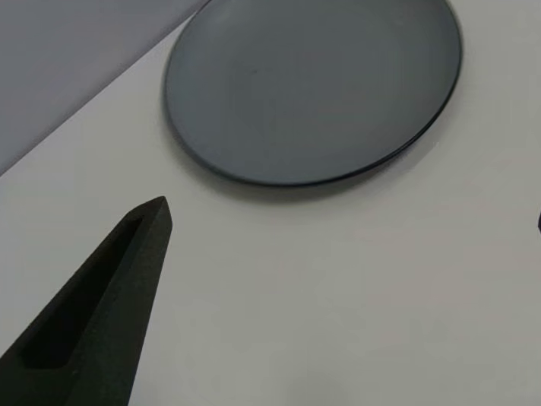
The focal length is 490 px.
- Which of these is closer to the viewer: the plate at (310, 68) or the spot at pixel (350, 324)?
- the spot at pixel (350, 324)
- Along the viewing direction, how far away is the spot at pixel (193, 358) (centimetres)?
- about 30.8 centimetres
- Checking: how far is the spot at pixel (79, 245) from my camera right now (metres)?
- about 0.379 metres
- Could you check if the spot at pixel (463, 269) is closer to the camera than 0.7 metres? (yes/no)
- yes
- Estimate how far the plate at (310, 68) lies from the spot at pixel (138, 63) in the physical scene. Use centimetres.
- about 16.3 centimetres
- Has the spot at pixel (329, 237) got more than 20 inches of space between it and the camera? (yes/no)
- no
